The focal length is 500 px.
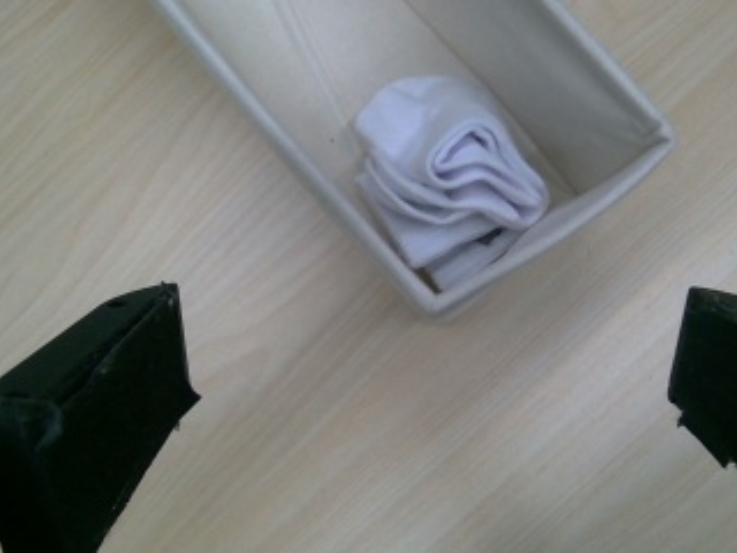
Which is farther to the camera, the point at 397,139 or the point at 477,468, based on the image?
the point at 477,468

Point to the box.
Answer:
[330,185]

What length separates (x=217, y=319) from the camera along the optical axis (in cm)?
27.8

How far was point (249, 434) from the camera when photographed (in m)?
0.270

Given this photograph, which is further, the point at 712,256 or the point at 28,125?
the point at 28,125

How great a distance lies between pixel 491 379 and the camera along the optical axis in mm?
256

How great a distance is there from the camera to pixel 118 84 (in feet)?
0.976

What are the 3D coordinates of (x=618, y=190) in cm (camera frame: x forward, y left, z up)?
(15.5, -7.9, 2.7)

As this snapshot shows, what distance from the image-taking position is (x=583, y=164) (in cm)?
21.6

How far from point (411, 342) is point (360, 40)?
16.3 cm

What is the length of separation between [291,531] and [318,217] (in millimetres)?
167

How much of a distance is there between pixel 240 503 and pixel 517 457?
148mm

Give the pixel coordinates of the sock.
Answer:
(450, 173)

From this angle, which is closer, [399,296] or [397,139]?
[397,139]

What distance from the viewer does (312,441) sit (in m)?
0.266

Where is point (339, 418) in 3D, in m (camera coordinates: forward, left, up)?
(0.265, 0.015, -0.075)

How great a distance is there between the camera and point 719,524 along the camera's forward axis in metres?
0.237

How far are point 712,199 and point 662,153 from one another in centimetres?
12.5

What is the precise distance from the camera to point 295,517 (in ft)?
0.865
